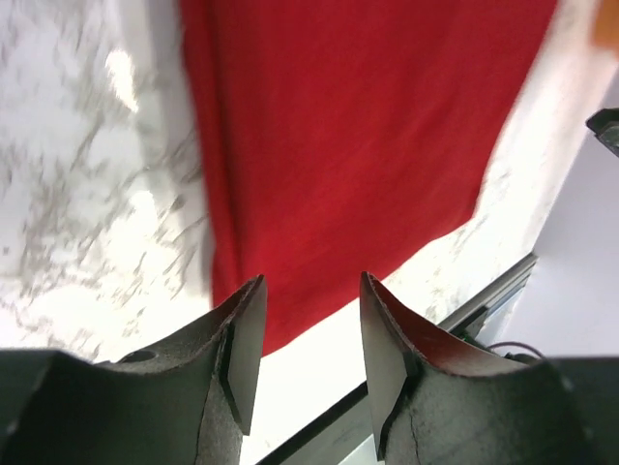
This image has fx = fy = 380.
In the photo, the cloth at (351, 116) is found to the right of the gripper.
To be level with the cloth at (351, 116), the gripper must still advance 8.4 centimetres.
